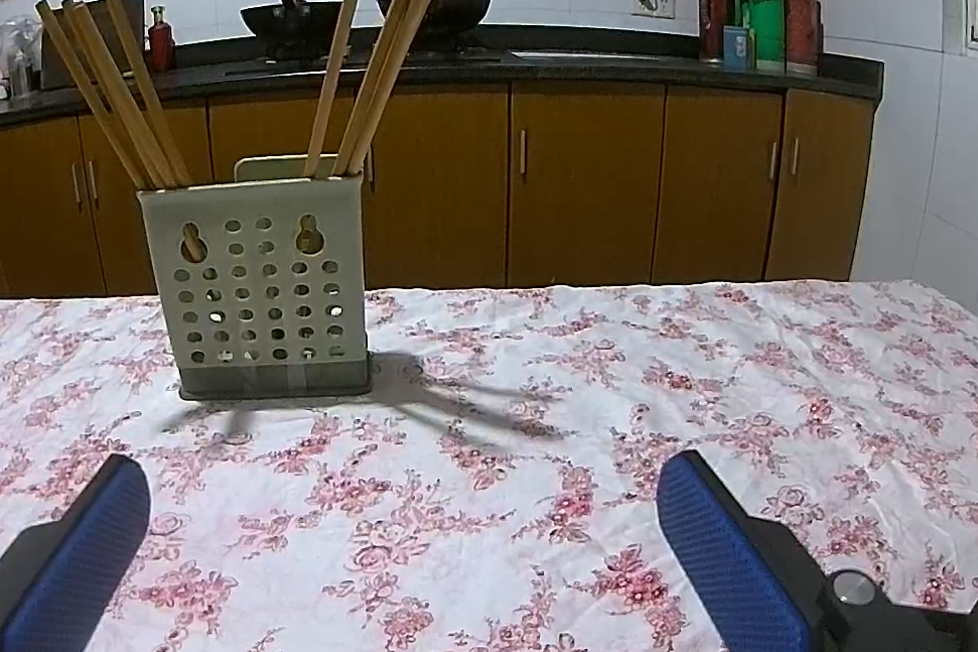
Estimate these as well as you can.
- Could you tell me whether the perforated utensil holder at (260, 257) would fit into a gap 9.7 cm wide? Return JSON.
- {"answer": false}
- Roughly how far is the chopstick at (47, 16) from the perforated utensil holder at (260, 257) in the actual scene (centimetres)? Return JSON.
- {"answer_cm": 19.2}
